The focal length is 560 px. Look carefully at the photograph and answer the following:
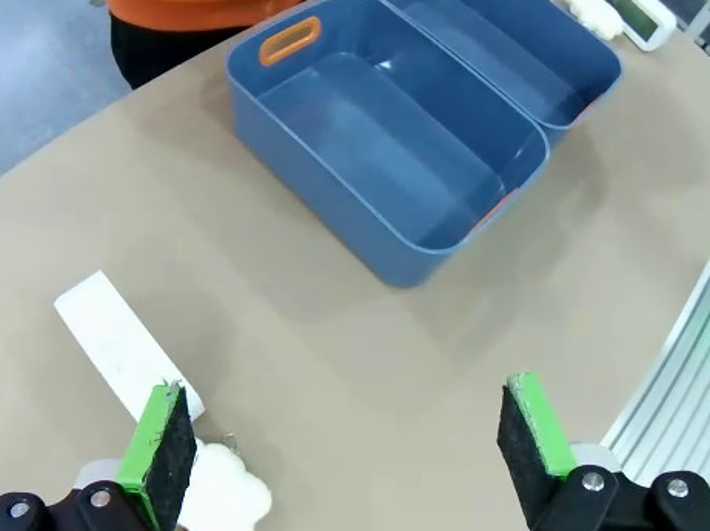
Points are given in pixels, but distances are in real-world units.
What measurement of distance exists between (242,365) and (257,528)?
0.455ft

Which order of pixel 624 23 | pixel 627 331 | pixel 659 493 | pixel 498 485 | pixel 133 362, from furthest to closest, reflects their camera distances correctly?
pixel 624 23 > pixel 627 331 > pixel 498 485 > pixel 133 362 > pixel 659 493

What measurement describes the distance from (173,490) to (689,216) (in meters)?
0.71

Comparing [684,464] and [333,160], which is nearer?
[333,160]

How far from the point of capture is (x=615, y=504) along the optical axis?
9.4cm

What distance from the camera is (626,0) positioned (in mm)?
735

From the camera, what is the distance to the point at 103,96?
148.4 cm

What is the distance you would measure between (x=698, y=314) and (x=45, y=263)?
87.3 cm

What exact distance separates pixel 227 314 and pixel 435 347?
18.9 centimetres

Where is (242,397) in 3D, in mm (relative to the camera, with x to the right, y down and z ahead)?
(-94, 111, 453)

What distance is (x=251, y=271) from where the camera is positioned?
0.50m

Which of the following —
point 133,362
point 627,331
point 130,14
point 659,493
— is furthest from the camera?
point 130,14

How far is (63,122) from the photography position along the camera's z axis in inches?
56.04

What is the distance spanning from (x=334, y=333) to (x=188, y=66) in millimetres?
342

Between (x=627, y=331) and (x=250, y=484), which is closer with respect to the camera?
(x=250, y=484)

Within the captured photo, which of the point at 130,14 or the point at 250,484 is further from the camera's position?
the point at 130,14

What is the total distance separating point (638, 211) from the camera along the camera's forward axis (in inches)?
24.30

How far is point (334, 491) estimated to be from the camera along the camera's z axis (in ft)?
1.43

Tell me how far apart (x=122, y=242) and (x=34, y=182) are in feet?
0.40

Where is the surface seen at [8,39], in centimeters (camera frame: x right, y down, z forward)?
(-116.6, -75.2, 151.3)

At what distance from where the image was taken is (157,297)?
18.68 inches

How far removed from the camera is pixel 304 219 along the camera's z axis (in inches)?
20.93

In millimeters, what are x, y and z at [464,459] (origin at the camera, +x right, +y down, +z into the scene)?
(96, 170, 464)
